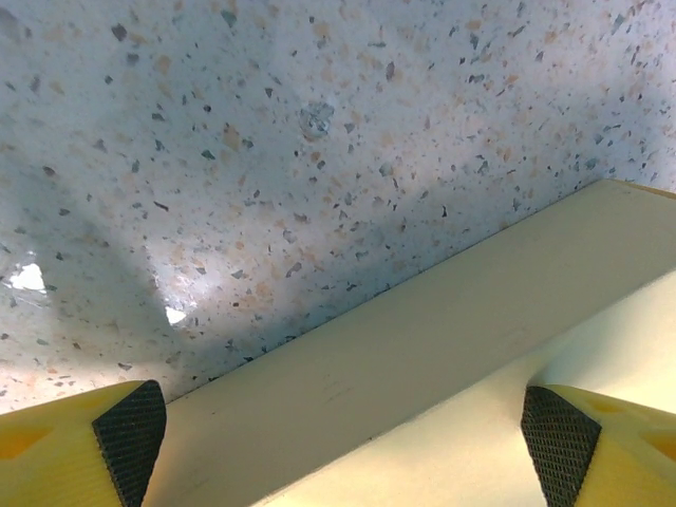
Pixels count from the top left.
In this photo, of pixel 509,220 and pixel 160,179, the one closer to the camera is pixel 160,179.
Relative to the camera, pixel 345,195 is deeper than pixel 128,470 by twenty-one millimetres.
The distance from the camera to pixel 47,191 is eighty-one millimetres.
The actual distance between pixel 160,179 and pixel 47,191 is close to twenty-one millimetres.
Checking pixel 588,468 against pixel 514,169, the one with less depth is pixel 588,468.
